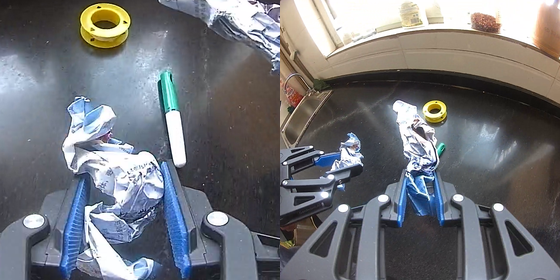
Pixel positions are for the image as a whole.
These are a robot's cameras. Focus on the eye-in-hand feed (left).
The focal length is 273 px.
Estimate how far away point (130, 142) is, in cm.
24.4
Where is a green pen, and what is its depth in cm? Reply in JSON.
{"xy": [172, 120], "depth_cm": 24.7}
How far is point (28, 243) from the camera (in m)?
0.066
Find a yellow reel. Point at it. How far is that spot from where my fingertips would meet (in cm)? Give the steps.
Where the fingertips would meet: at (121, 174), depth ≈ 13.1 cm
Yellow reel: at (106, 22), depth ≈ 30.9 cm
Forward = object depth - fingertip depth = 30.9 - 13.1 = 17.8 cm
Right of the fingertips ≈ -1.8 cm
Down from the fingertips ≈ -12.9 cm
Total distance = sqrt(forward^2 + right^2 + down^2) = sqrt(17.8^2 + (-1.8)^2 + (-12.9)^2) = 22.1 cm
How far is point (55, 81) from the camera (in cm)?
26.7
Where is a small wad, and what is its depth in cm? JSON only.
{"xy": [117, 191], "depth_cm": 10.3}
